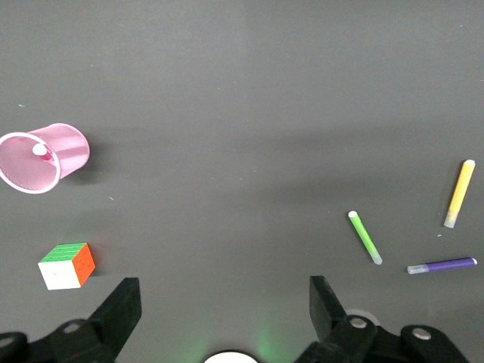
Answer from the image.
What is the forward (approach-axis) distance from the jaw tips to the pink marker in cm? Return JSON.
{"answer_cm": 23.9}
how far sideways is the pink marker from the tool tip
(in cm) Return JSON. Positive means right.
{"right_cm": -26.6}
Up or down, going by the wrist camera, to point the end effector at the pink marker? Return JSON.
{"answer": "up"}
